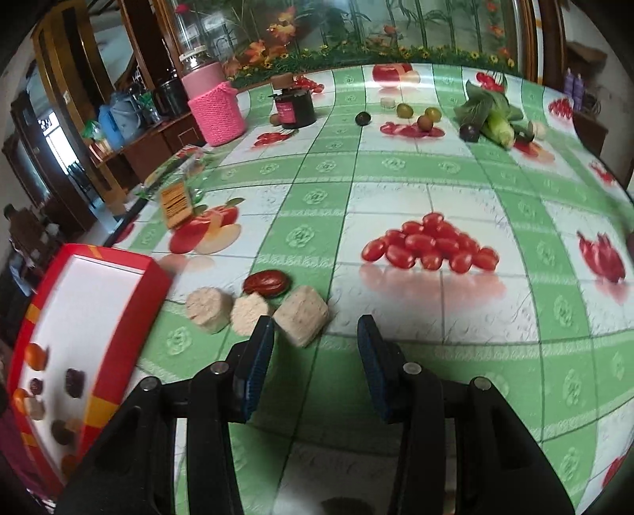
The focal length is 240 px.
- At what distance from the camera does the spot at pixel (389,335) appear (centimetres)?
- 12.0 cm
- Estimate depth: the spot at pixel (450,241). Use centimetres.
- 14.8 cm
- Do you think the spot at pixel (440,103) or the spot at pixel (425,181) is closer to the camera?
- the spot at pixel (425,181)
